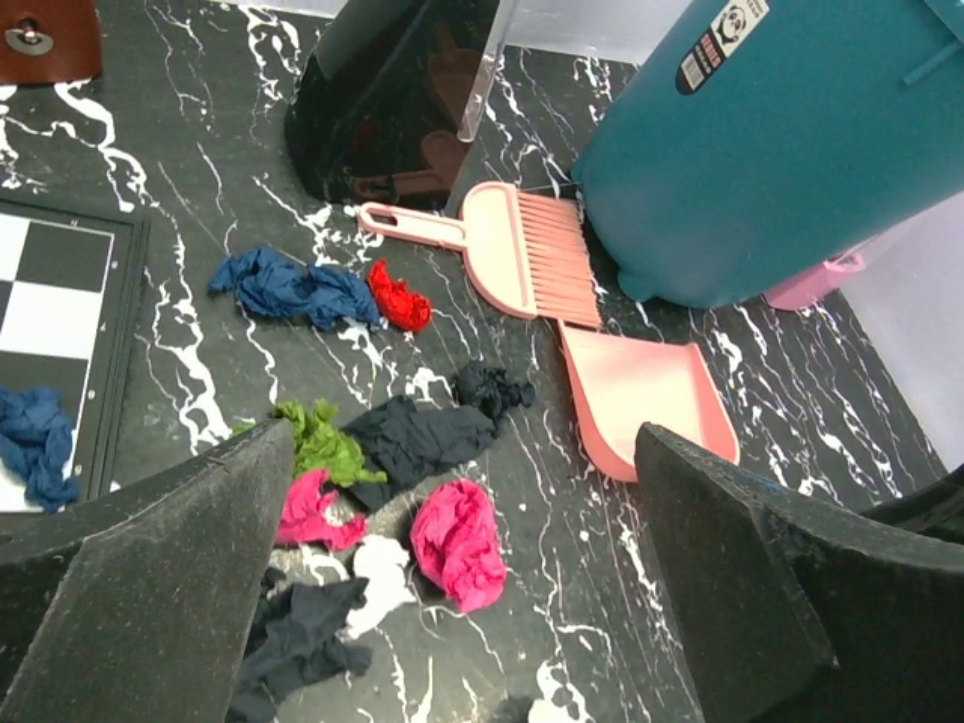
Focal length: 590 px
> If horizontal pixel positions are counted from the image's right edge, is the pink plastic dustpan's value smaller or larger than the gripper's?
smaller
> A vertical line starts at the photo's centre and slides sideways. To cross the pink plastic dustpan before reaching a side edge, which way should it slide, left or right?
right
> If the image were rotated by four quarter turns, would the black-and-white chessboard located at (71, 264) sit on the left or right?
left
